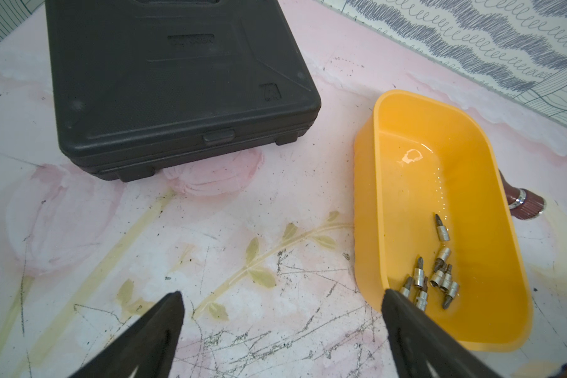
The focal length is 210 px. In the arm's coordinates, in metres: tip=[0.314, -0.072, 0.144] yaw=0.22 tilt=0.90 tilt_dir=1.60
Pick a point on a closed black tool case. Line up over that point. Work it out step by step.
Closed black tool case: pixel (174, 81)
Spot straight below the gripper: (253, 292)
Error right in the image ~ -0.085 m
Error up in the image ~ 0.161 m
Image right, in the arm's axes = (cos(yaw), sin(yaw)) = (cos(0.22), sin(0.22)) = (0.976, 0.218)
Image up, in the arm's axes = (-sin(yaw), cos(yaw)) = (-0.218, 0.976)
Move = error right * image right + error up * image up = -0.085 * (0.976, 0.218) + 0.161 * (-0.218, 0.976) = (-0.118, 0.139) m
New position = tip + move = (0.314, -0.072) + (-0.118, 0.139) = (0.196, 0.067) m
Length of the move = sqrt((-0.118)**2 + 0.139**2) = 0.182 m
Lined up already (within 0.02 m)? 0.182 >= 0.02, so no
